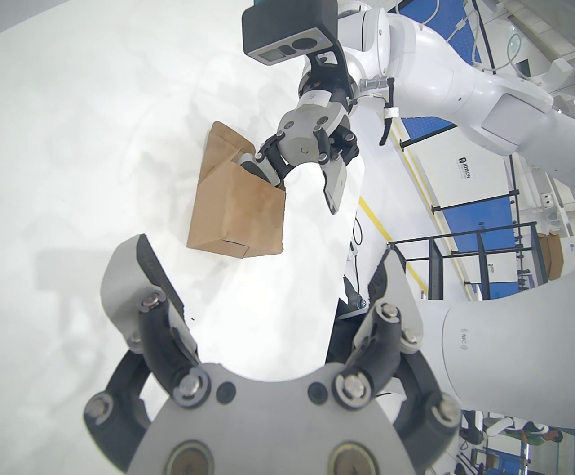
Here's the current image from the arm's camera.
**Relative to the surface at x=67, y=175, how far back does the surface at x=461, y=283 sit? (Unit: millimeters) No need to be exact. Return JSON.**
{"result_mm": 3277}

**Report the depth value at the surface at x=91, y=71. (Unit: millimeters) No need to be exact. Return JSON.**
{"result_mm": 202}

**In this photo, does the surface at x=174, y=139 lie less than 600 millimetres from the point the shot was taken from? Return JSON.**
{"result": true}

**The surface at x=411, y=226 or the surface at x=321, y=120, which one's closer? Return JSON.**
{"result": "surface at x=321, y=120"}

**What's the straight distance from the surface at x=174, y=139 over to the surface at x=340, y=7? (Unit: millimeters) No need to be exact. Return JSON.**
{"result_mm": 259}

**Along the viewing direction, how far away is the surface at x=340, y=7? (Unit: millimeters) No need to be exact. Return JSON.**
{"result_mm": 242}

